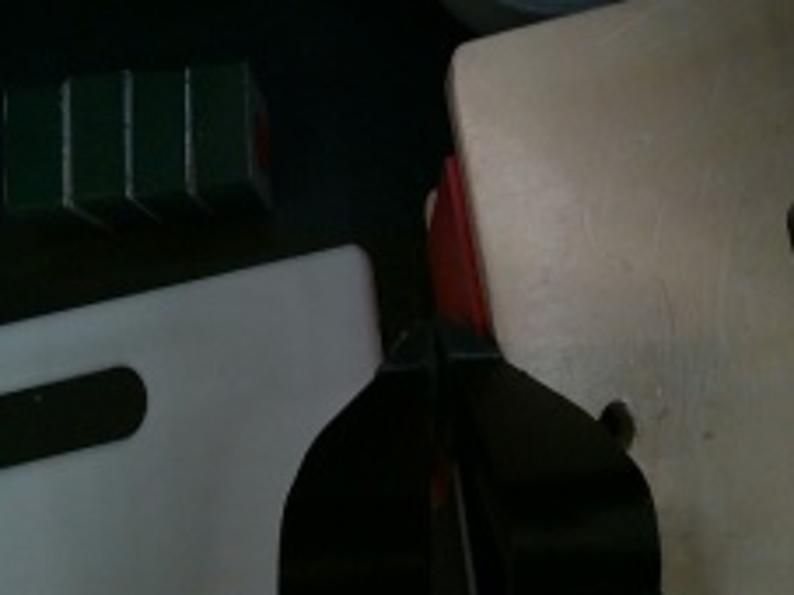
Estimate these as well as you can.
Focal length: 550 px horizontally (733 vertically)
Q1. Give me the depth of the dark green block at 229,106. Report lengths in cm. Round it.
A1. 20 cm

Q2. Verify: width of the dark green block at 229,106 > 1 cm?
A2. yes

